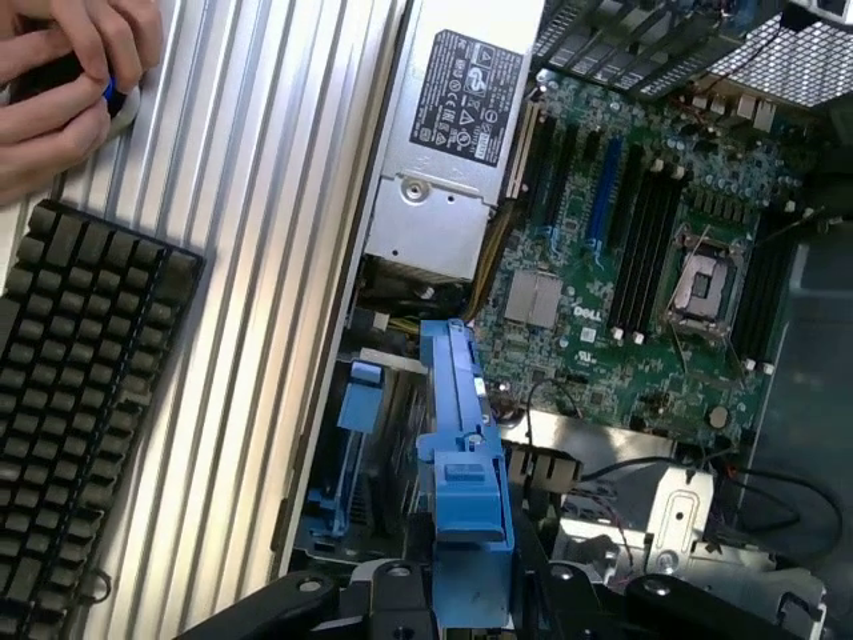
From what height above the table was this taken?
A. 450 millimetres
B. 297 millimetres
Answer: A.
